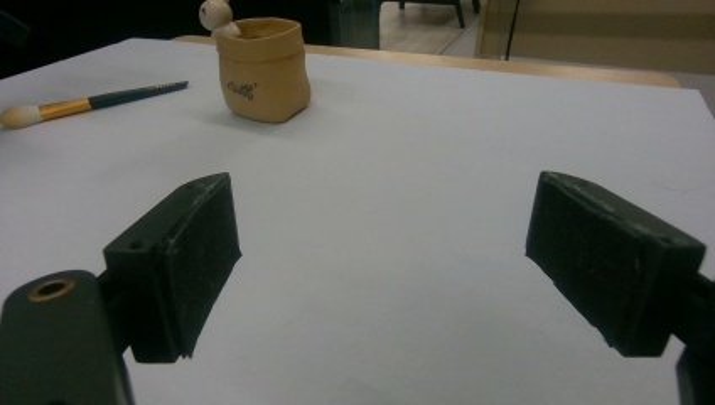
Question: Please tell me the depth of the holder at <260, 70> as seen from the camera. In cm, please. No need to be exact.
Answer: 31 centimetres

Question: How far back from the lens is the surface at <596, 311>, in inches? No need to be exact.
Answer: 3 inches

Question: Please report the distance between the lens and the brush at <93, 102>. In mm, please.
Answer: 395 millimetres

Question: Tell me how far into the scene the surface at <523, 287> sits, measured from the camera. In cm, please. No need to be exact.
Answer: 18 centimetres

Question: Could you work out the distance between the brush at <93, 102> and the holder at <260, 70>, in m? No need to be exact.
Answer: 0.22 metres

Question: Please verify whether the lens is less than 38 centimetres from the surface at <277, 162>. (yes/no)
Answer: yes

